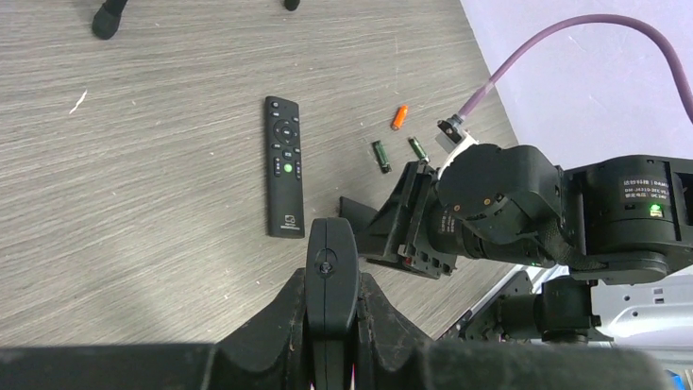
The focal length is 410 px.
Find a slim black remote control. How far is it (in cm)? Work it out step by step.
Position in the image: (286, 202)
Endpoints: (269, 167), (301, 166)
Span in pixels = sqrt((301 - 269)**2 + (167 - 166)**2) = 32 px
True span ~ 3.5 cm
Depth = focal length * true span / span in pixels = 410 * 3.5 / 32 = 44.8 cm
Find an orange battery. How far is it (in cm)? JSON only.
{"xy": [403, 109], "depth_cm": 56.5}
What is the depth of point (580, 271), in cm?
29.5
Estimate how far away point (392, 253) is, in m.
0.389
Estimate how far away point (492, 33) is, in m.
0.739
